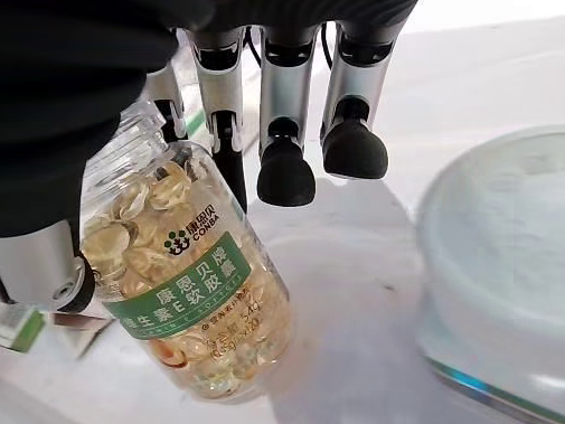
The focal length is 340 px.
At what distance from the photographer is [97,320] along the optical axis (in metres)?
0.179

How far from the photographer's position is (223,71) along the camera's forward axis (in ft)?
0.361

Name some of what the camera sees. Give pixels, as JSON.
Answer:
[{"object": "green label", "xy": [190, 285]}, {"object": "white round lid", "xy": [531, 252]}]

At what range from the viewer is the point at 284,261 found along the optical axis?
14.4 cm

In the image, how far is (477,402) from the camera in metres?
0.095

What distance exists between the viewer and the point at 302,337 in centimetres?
12.4

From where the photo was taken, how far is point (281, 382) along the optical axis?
0.118 metres

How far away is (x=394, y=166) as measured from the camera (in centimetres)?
15.0

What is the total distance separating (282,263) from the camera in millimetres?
144
